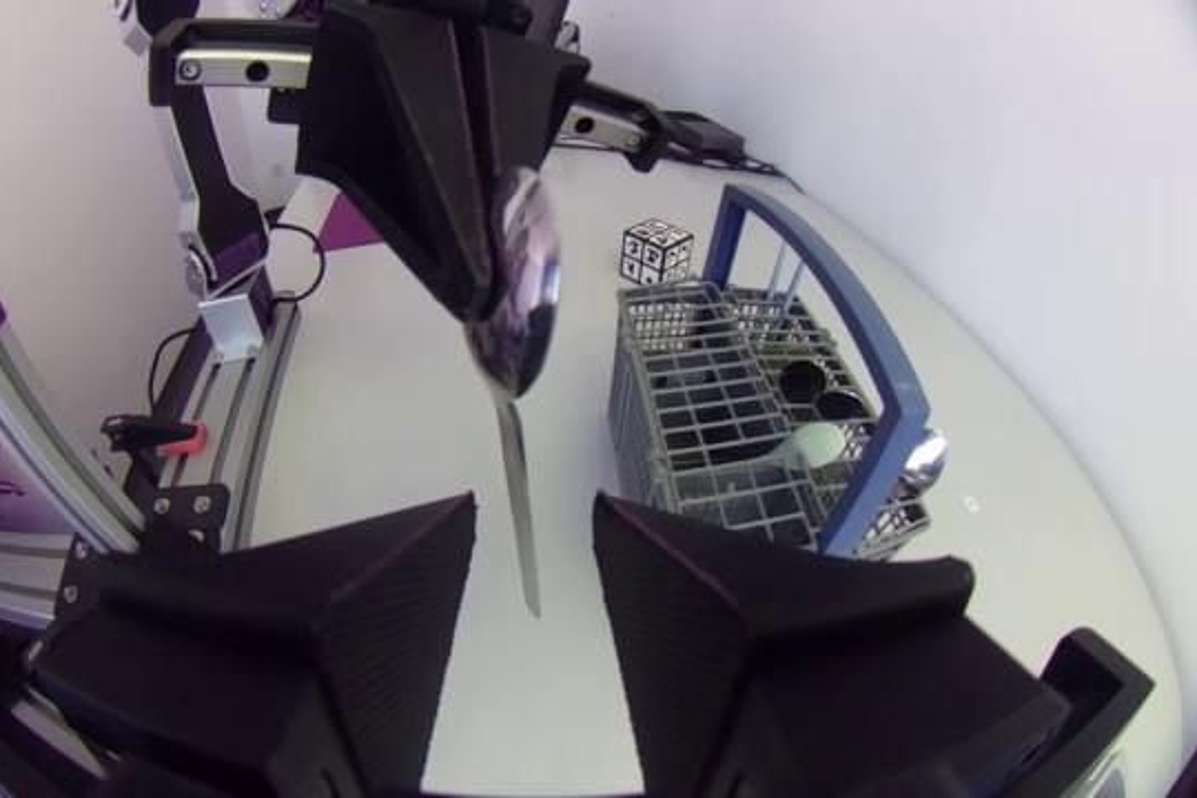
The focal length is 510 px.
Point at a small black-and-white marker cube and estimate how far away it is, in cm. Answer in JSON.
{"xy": [655, 244], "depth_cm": 53.9}
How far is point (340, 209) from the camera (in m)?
0.777
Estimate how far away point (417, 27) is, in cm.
9.5
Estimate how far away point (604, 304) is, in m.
0.552
